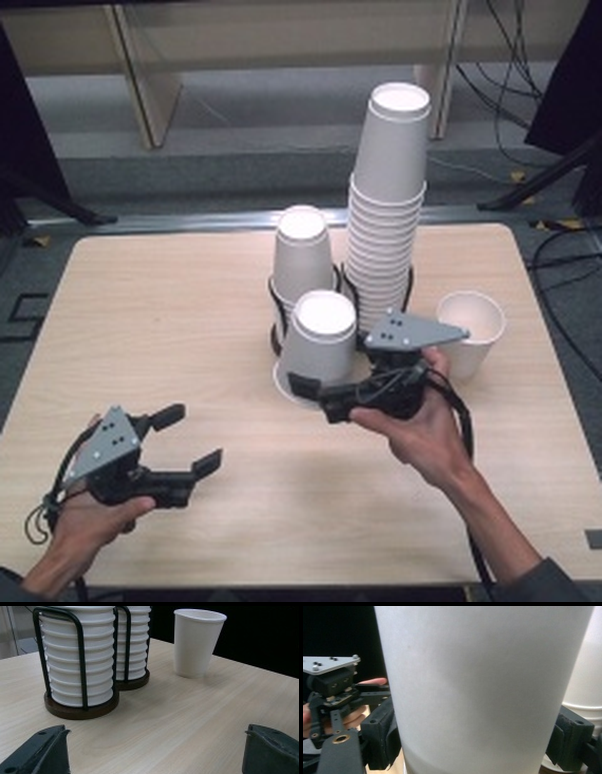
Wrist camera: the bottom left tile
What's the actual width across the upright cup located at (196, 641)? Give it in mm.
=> 69 mm
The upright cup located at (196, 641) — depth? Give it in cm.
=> 37.6 cm
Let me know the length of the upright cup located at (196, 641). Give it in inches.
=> 4.6 in
